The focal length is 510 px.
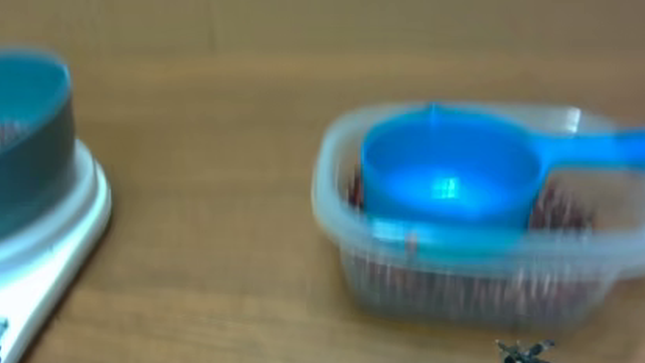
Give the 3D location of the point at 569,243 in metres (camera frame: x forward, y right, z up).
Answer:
(0.224, 0.101, -0.026)

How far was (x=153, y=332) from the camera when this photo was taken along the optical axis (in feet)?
0.871

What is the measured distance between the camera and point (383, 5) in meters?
0.558

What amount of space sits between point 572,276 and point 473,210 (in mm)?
51

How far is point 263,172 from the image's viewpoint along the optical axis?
38.9 cm

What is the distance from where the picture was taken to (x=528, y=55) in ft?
1.844

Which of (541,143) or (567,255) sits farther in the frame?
(541,143)

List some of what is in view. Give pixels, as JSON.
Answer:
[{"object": "clear plastic tub", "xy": [600, 266]}]

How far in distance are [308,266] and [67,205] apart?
0.154m

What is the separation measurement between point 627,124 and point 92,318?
0.429 m

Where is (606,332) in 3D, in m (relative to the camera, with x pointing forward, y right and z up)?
(0.275, 0.141, -0.076)

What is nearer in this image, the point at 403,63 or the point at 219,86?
the point at 219,86

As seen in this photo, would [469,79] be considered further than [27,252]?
Yes

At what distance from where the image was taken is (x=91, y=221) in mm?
307

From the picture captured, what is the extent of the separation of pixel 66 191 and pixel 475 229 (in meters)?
0.237

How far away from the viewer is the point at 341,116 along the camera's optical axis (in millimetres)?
461

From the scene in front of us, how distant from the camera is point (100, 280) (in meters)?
0.294

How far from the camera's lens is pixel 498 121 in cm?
28.5
